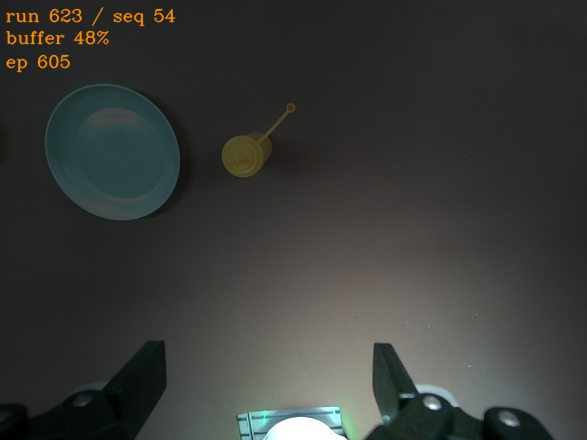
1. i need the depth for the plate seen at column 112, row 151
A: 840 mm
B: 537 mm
B
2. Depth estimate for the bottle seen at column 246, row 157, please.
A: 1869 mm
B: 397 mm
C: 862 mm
B
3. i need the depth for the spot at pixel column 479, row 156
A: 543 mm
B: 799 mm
A
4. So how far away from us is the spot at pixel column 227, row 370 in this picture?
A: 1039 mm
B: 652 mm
B
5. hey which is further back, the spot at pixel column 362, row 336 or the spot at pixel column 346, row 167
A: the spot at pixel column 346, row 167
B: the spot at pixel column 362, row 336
B
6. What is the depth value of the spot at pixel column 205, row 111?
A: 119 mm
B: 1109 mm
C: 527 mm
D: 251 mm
C
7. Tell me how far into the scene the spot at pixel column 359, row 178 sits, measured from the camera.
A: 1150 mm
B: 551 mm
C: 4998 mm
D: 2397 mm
B
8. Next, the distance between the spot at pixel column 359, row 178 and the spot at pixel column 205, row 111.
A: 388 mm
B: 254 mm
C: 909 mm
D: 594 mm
B
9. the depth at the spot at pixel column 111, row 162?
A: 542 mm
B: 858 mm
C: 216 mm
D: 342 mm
A
